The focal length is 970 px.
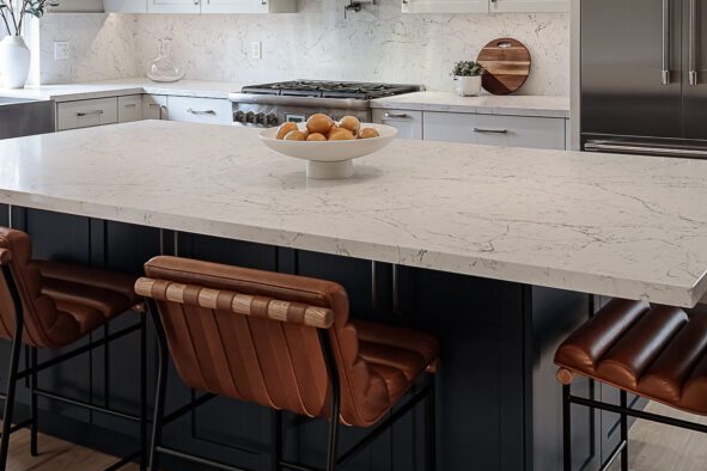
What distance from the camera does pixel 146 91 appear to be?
5770 millimetres

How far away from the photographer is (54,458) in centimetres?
295

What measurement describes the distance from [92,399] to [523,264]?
1.69 meters

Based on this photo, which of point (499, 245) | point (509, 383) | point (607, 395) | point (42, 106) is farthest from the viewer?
point (42, 106)

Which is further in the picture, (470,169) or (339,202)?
(470,169)

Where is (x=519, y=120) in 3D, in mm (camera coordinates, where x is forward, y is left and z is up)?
(4514, -775, 538)

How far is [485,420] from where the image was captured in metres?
2.21

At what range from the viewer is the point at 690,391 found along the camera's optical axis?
1.92m

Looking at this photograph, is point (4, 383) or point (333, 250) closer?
point (333, 250)

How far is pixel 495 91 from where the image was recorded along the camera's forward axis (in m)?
5.17

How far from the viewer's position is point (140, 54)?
6.53m

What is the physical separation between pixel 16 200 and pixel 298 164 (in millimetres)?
802

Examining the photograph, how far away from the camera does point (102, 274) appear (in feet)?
8.84

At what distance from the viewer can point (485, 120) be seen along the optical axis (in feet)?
15.1

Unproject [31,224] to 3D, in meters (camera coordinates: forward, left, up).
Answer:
(3.01, 0.99, 0.04)

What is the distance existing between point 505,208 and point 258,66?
4.12 metres

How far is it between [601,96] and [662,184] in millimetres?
1789

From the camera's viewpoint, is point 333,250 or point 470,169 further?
point 470,169

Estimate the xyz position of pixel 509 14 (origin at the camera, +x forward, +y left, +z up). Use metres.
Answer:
(5.15, -0.83, 1.18)

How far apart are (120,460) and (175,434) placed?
0.21m

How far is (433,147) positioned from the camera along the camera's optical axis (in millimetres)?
3153

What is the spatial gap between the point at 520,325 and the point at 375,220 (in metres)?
0.40

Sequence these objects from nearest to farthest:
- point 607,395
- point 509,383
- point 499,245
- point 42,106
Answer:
point 499,245, point 509,383, point 607,395, point 42,106
